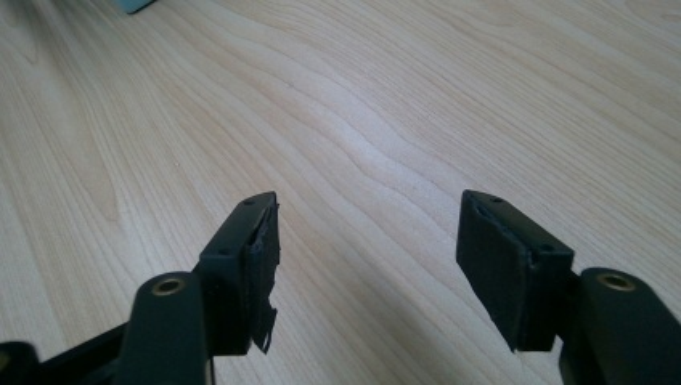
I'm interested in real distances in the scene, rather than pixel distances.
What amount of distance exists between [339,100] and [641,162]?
0.145 metres

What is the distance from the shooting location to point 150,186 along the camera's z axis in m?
0.174

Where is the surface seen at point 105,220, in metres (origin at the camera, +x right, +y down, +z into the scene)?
(-0.114, 0.014, 0.168)

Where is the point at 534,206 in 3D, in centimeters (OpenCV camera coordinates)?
(8.5, 0.6, 15.3)

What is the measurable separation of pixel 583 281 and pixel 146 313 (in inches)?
3.10

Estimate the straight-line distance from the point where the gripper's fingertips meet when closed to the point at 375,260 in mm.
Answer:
43

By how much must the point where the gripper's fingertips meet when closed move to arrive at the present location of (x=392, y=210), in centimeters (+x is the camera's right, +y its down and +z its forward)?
(1.5, 0.2, 4.5)

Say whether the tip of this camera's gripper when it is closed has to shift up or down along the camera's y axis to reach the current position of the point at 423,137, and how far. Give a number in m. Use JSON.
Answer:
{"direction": "up", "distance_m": 0.034}

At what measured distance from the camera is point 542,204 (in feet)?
0.502

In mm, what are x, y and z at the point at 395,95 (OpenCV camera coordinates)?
(30, -52, 186)

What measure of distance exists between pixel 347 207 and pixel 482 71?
0.352 ft

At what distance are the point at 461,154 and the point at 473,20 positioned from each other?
0.095 meters

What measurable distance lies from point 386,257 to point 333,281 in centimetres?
2.5

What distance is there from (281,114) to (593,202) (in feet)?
0.503

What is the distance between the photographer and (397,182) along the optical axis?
0.164 meters

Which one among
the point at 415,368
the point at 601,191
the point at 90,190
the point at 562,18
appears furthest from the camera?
the point at 562,18

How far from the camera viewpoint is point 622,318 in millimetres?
57

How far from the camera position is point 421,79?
0.189m

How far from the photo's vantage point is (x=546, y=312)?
0.230ft

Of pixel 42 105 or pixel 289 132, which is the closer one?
pixel 289 132

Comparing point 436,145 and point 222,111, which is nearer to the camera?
point 436,145

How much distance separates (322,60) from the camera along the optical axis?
202 millimetres

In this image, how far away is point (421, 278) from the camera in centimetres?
14.3

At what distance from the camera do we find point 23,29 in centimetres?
23.9

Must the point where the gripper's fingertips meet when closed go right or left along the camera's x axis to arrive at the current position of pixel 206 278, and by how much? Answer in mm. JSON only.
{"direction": "left", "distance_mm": 35}

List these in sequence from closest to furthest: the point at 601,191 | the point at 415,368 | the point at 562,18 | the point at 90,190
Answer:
the point at 415,368 < the point at 601,191 < the point at 90,190 < the point at 562,18
